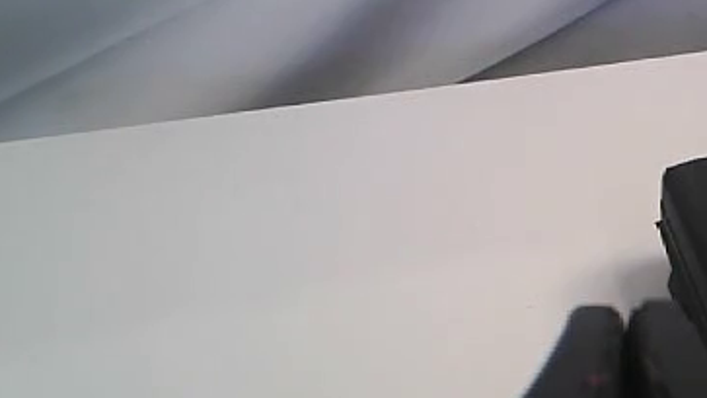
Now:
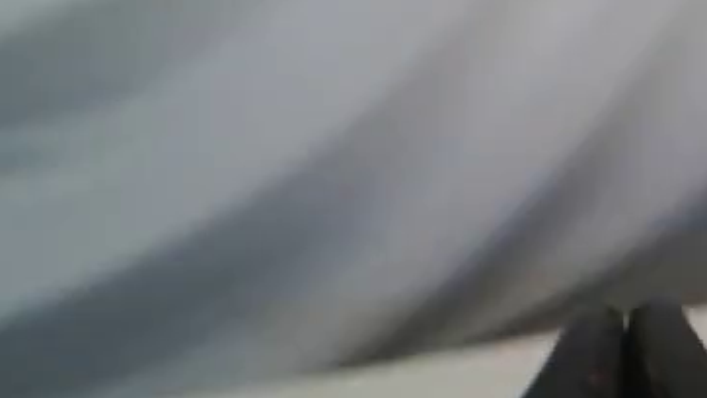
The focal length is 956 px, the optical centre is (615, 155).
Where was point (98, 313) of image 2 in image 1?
out of view
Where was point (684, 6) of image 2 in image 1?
out of view
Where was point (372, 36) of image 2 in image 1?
out of view
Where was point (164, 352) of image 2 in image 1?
out of view
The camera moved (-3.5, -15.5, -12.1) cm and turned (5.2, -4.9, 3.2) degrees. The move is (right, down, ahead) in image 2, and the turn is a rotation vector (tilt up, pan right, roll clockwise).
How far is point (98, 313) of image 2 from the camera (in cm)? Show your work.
Match in image 1: out of view, so can't triangulate
Depth ≈ 108.2 cm
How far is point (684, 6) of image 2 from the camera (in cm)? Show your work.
Match in image 1: out of view, so can't triangulate
Depth ≈ 100.2 cm
